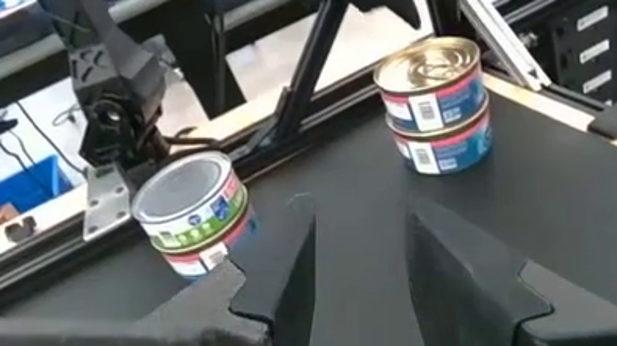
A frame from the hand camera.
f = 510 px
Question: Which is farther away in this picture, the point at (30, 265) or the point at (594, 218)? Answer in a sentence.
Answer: It would be the point at (30, 265).

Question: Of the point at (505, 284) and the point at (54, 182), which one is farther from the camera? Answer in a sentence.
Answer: The point at (54, 182) is the more distant one.

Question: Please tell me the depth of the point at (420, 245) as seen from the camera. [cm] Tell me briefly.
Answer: Looks like 9.2 cm.

